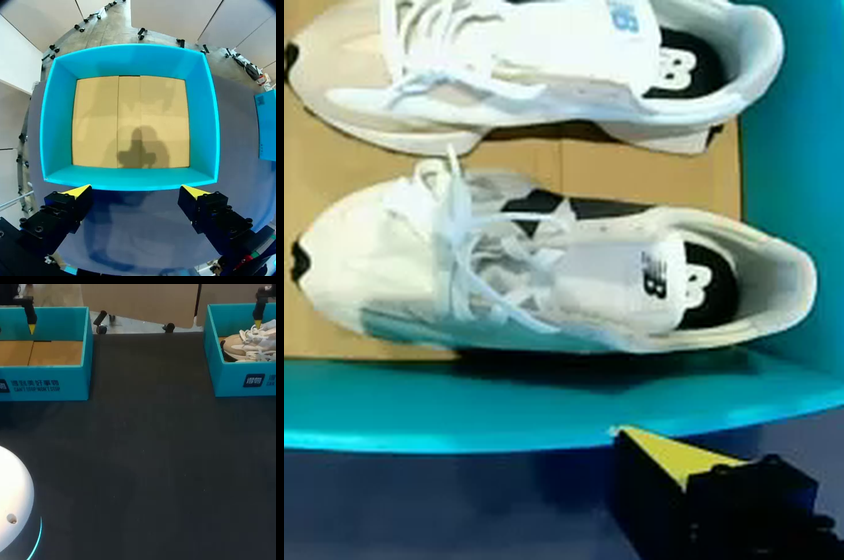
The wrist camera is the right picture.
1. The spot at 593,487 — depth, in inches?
approximately 14.7 in
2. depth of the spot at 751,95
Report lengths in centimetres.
approximately 26.8 cm
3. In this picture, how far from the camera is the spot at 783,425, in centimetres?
approximately 41.9 cm
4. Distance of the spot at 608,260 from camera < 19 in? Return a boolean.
true
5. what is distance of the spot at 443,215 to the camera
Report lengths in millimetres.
approximately 250 mm
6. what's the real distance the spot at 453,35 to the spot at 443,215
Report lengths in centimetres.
approximately 9.2 cm
